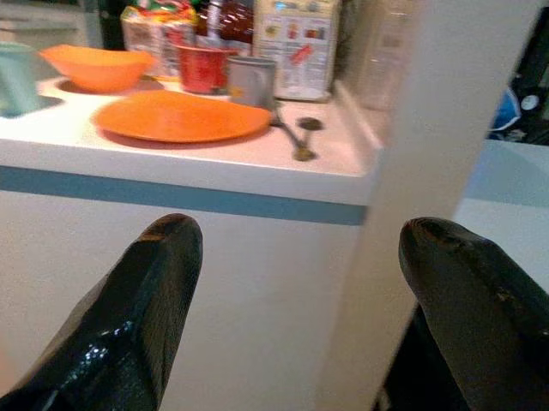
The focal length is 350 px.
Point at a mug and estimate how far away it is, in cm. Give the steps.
Location: (249, 89)
Opposite edges: (228, 82), (273, 84)
Apparent size = sqrt((273 - 228)^2 + (84 - 82)^2) = 45 px
Actual size: about 7.7 cm
Distance from the camera = focal length * actual size / apparent size = 350 * 7.7 / 45 = 59.9 cm
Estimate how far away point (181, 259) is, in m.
0.084
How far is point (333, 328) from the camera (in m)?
0.508
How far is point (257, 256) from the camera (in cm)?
45.5
